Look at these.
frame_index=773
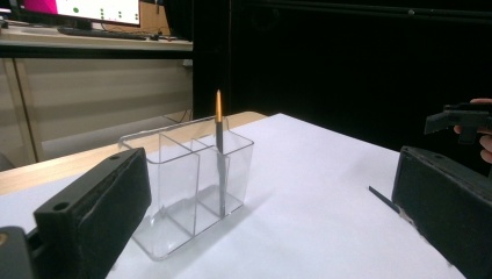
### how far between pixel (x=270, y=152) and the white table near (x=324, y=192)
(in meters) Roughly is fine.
Around 0.13 m.

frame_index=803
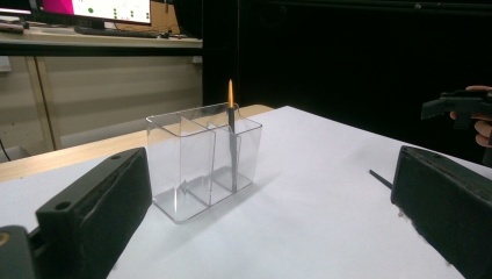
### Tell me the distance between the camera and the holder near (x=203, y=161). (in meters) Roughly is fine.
It's 0.25 m away.

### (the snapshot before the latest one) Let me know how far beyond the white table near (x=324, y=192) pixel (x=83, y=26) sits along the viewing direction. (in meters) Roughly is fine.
Close to 1.17 m.

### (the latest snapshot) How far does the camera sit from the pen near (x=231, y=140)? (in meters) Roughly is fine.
About 0.28 m from the camera.

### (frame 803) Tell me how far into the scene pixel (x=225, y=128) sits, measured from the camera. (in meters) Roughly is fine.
It's roughly 0.26 m from the lens.

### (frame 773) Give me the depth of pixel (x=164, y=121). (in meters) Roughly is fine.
About 2.12 m.

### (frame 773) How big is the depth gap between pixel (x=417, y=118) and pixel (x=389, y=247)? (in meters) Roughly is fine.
Just about 0.78 m.

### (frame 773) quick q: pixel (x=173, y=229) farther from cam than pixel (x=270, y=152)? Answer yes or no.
No.

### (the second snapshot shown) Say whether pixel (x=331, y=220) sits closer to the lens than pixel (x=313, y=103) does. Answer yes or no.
Yes.

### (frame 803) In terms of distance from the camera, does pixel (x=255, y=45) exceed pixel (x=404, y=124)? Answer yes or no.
Yes.

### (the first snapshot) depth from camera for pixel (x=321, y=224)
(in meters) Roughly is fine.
Estimated at 0.30 m.

